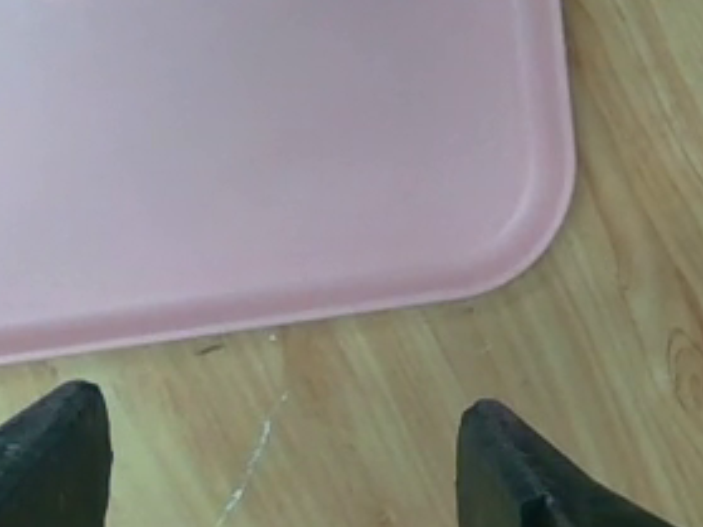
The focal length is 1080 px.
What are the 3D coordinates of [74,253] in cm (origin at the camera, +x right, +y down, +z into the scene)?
(-7.5, -0.3, 29.0)

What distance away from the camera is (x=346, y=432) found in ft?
0.996

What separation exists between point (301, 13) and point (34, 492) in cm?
20.3

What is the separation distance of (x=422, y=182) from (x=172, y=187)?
0.220 ft

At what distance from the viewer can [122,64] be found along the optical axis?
0.929ft

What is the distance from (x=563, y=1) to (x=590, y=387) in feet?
0.350

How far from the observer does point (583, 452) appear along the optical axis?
1.017 ft

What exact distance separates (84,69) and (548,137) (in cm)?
12.5

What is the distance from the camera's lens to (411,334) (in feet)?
0.987

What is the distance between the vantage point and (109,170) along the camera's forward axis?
0.287m

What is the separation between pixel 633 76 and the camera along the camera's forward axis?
0.968 feet

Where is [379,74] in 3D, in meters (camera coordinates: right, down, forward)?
(0.007, -0.050, 0.289)

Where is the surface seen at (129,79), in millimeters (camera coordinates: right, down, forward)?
(-59, -48, 284)

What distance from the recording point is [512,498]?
105 millimetres

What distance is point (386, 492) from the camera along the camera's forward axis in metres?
0.307

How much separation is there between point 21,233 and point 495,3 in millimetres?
140

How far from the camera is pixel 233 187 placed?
0.290 meters
